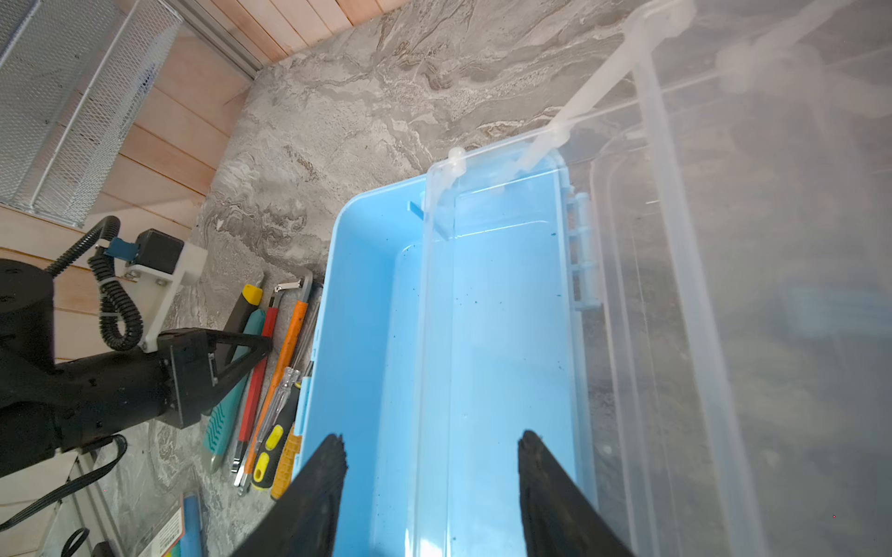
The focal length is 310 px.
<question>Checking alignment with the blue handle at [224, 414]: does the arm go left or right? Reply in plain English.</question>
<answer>To reach the blue handle at [224, 414], the hand has to go left.</answer>
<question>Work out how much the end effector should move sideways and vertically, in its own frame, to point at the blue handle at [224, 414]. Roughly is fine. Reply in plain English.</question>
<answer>To line the gripper up with the blue handle at [224, 414] in its own frame, it should move 0.21 m left and 0.19 m down.</answer>
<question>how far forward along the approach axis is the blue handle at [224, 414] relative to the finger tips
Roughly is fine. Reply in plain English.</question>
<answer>The approach-axis offset between the TCP and the blue handle at [224, 414] is 0.17 m.</answer>
